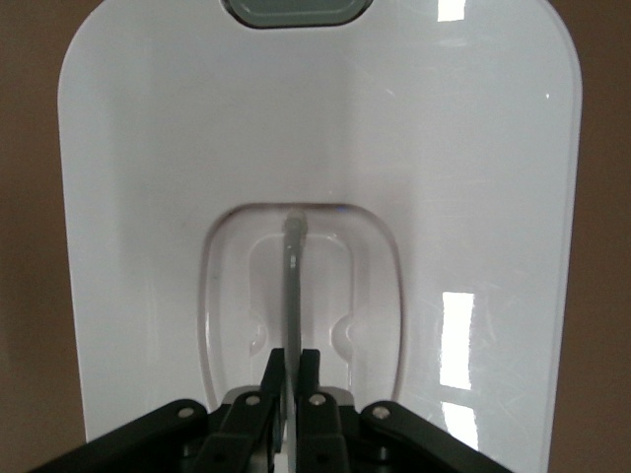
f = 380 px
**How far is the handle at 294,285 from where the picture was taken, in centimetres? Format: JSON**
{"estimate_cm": 17.6}

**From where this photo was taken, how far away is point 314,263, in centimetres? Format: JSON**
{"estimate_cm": 18.9}

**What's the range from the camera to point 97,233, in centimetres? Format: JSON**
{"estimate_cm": 19.3}

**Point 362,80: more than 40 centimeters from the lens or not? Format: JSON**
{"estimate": false}

